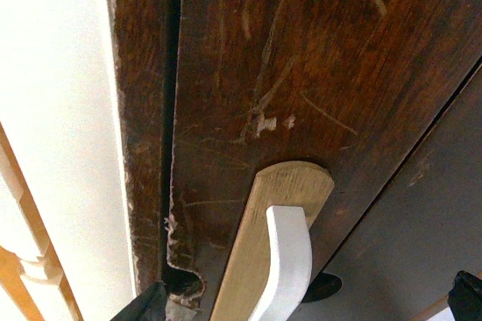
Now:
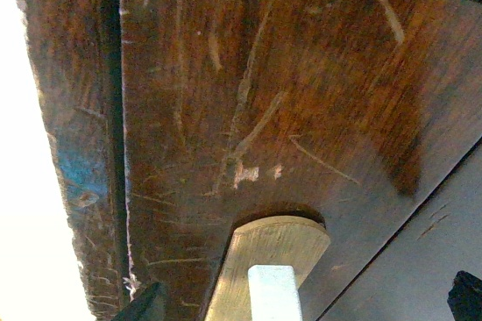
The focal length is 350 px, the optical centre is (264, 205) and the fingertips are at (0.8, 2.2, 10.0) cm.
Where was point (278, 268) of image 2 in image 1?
[291, 209]
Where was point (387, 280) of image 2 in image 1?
[384, 227]
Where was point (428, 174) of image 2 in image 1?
[412, 125]
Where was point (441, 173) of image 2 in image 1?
[423, 125]
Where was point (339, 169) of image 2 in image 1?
[340, 120]
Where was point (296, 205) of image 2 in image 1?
[306, 152]
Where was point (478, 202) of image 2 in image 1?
[457, 152]
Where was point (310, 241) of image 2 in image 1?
[317, 184]
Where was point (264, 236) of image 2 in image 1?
[280, 178]
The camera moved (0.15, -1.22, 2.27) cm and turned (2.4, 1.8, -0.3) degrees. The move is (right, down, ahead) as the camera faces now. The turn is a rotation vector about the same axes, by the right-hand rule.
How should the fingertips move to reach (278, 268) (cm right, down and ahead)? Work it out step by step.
In image 1: (291, 209)
Lens distortion: small
Corrected for the turn = (291, 209) rotated by (-2.4, -1.8, 0.3) degrees = (280, 224)
Disparity in y = 224 - 268 = -44 px
Pixels from centre = 224 - 205 = 19 px
Depth = (focal length * move down - pixels from centre * move ahead) / disparity = (350 * (-1.22) - 19 * 2.27) / (-44) = (-427 - 43.13) / (-44) = -470.13 / (-44) = 10.7 cm
Right of the camera = (x - centre x) * depth / focal length = (278 - 264) * 10.7 / 350 = 0.4 cm
Down from the camera = (y - centre y) * depth / focal length = (268 - 205) * 10.7 / 350 = 1.9 cm
From the fingertips = (right, down, depth) - fingertips = (0.4, 1.9, 10.7) - (0.8, 2.2, 10.0) = (-0.4, -0.3, 0.7) cm
Between the fingers? maybe
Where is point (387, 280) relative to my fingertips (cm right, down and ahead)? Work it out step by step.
In image 1: (384, 227)
Lens distortion: small
Corrected for the turn = (384, 227) rotated by (-2.4, -1.8, 0.3) degrees = (372, 242)
Disparity in y = 242 - 280 = -38 px
Pixels from centre = 242 - 205 = 37 px
Depth = (focal length * move down - pixels from centre * move ahead) / disparity = (350 * (-1.22) - 37 * 2.27) / (-38) = (-427 - 83.99) / (-38) = -510.99 / (-38) = 13.4 cm
Right of the camera = (x - centre x) * depth / focal length = (387 - 264) * 13.4 / 350 = 4.7 cm
Down from the camera = (y - centre y) * depth / focal length = (280 - 205) * 13.4 / 350 = 2.9 cm
From the fingertips = (right, down, depth) - fingertips = (4.7, 2.9, 13.4) - (0.8, 2.2, 10.0) = (3.9, 0.7, 3.4) cm
Between the fingers? no
